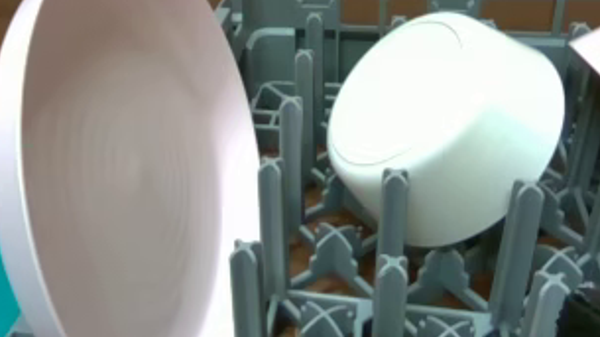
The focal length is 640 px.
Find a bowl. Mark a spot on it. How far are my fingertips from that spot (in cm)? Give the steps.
Where the fingertips would meet: pixel (247, 321), depth ≈ 9.5 cm
Bowl: pixel (447, 109), depth ≈ 27.4 cm
Ahead = object depth - fingertip depth = 27.4 - 9.5 = 17.9 cm
Right of the fingertips ≈ 8.6 cm
Down from the fingertips ≈ -2.5 cm
Distance = √(ahead² + right² + down²) = √(17.9² + 8.6² + (-2.5)²) = 20.0 cm
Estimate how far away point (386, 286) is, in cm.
21.7
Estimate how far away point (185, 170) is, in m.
0.294
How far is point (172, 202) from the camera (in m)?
0.278
